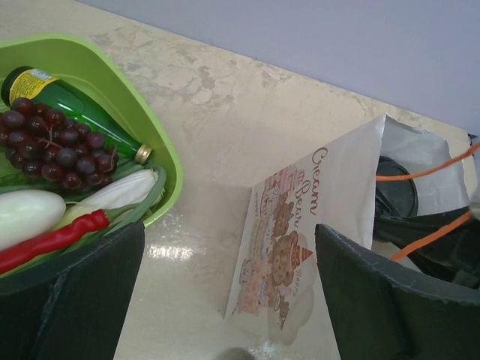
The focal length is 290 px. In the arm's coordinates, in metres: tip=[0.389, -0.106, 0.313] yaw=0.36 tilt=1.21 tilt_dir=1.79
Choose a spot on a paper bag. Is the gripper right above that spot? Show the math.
Paper bag: pixel (277, 300)
Spot straight below the gripper: (165, 266)
Gap right in the image ≈ 0.101 m
Gap up in the image ≈ -0.041 m
Image right, in the arm's axes = (cos(yaw), sin(yaw)) = (cos(0.36), sin(0.36)) = (0.936, 0.352)
Image up, in the arm's axes = (-sin(yaw), cos(yaw)) = (-0.352, 0.936)
Move = gap right × image right + gap up × image up = 0.101 × (0.936, 0.352) + (-0.041) × (-0.352, 0.936) = (0.109, -0.003) m
New position = tip + move = (0.389, -0.106) + (0.109, -0.003) = (0.498, -0.109) m
Length of the move = √(0.109² + (-0.003)²) = 0.109 m
Lined up (within 0.02 m)? 0.109 ≥ 0.02, so no
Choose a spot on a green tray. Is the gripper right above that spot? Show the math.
Green tray: pixel (67, 56)
Spot straight below the gripper: (165, 266)
Gap right in the image ≈ -0.159 m
Gap up in the image ≈ 0.265 m
Image right, in the arm's axes = (cos(yaw), sin(yaw)) = (cos(0.36), sin(0.36)) = (0.936, 0.352)
Image up, in the arm's axes = (-sin(yaw), cos(yaw)) = (-0.352, 0.936)
Move = gap right × image right + gap up × image up = -0.159 × (0.936, 0.352) + 0.265 × (-0.352, 0.936) = (-0.242, 0.192) m
New position = tip + move = (0.389, -0.106) + (-0.242, 0.192) = (0.147, 0.086) m
Length of the move = √((-0.242)² + 0.192²) = 0.309 m
Lined up (within 0.02 m)? 0.309 ≥ 0.02, so no
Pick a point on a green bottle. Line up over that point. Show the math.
Green bottle: pixel (28, 82)
Spot straight below the gripper: (165, 266)
Gap right in the image ≈ -0.187 m
Gap up in the image ≈ 0.204 m
Image right, in the arm's axes = (cos(yaw), sin(yaw)) = (cos(0.36), sin(0.36)) = (0.936, 0.352)
Image up, in the arm's axes = (-sin(yaw), cos(yaw)) = (-0.352, 0.936)
Move = gap right × image right + gap up × image up = -0.187 × (0.936, 0.352) + 0.204 × (-0.352, 0.936) = (-0.247, 0.125) m
New position = tip + move = (0.389, -0.106) + (-0.247, 0.125) = (0.142, 0.019) m
Length of the move = √((-0.247)² + 0.125²) = 0.277 m
Already lined up (within 0.02 m)? 0.277 ≥ 0.02, so no
